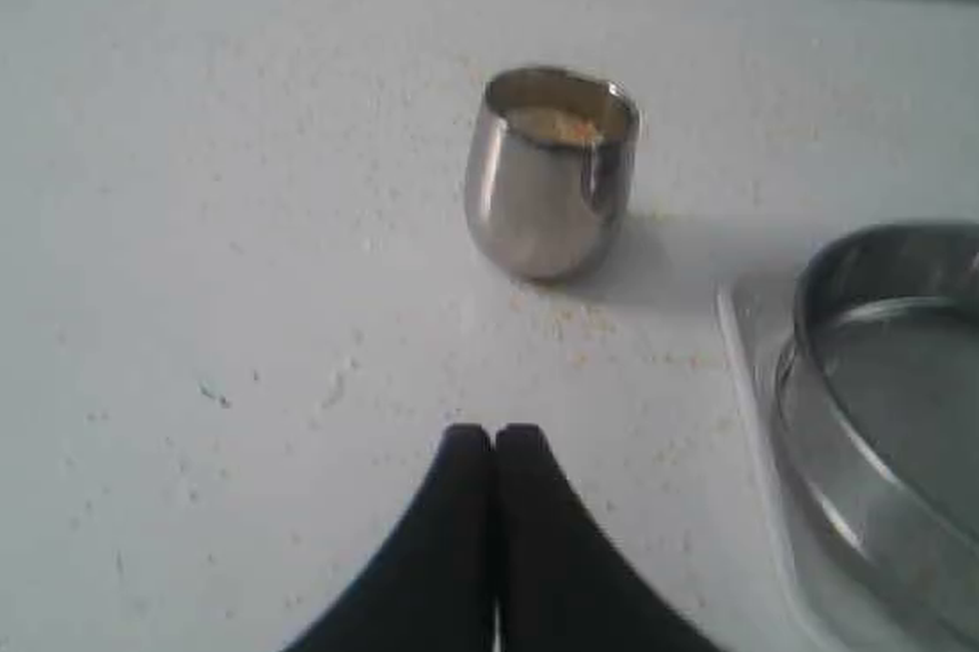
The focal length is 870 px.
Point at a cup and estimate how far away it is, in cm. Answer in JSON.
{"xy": [551, 174], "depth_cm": 35.2}
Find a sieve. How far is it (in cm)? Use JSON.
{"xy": [926, 400], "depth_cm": 34.6}
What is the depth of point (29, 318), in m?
0.336
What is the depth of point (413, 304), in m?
0.370
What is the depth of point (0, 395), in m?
0.306
